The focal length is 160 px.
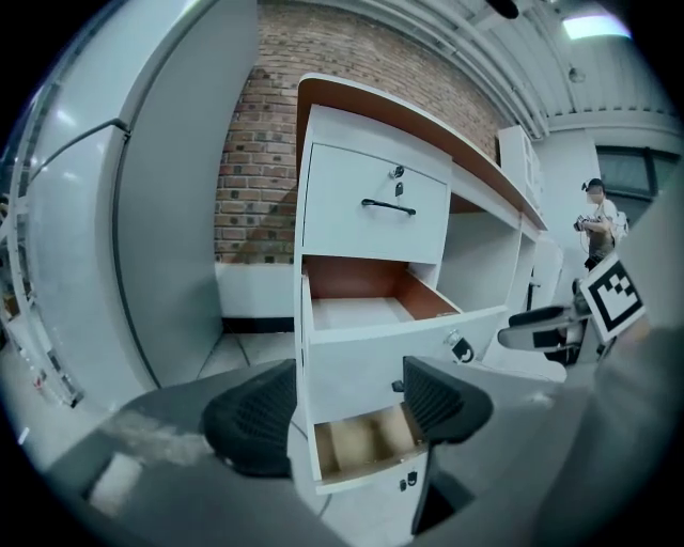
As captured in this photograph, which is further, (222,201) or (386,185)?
(222,201)

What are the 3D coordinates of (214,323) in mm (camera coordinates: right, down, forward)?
(-582, 201, 586)

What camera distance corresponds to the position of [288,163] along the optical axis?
25.21 inches

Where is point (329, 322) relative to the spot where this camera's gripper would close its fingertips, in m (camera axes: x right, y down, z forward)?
(-0.043, 0.044, 0.237)

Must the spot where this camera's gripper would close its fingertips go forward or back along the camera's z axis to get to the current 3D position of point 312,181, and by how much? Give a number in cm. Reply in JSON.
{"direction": "forward", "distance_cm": 12.2}

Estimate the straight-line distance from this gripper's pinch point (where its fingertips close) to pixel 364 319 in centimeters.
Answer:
26.4

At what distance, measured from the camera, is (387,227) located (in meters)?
0.289

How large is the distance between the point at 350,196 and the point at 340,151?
8.0 cm

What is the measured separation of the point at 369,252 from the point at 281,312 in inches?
24.87

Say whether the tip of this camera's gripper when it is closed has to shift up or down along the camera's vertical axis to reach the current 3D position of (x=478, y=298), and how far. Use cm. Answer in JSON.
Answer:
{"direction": "down", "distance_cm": 4.8}

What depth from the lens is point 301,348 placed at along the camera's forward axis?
29.7 cm

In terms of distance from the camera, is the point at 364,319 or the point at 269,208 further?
the point at 269,208

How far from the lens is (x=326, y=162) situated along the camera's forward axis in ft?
0.752

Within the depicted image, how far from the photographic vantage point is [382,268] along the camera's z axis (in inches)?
17.07

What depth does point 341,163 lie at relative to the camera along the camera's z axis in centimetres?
23.6

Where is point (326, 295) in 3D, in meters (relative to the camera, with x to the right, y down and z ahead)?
(-0.050, 0.046, 0.416)

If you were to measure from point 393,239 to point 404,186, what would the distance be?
4.24 inches

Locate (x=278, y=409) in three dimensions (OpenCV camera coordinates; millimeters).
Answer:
(-35, 68, 66)

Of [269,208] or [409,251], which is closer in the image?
[409,251]

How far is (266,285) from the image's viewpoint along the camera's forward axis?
2.370 ft

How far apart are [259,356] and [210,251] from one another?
481 millimetres

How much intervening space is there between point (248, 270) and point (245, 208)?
0.950 ft

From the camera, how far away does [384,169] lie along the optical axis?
10.15 inches

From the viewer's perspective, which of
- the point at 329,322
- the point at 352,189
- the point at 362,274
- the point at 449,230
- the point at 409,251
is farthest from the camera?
the point at 449,230

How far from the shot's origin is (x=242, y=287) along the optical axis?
2.256ft

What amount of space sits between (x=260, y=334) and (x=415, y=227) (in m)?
0.806

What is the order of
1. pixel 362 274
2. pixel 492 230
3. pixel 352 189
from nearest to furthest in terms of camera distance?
pixel 352 189, pixel 362 274, pixel 492 230
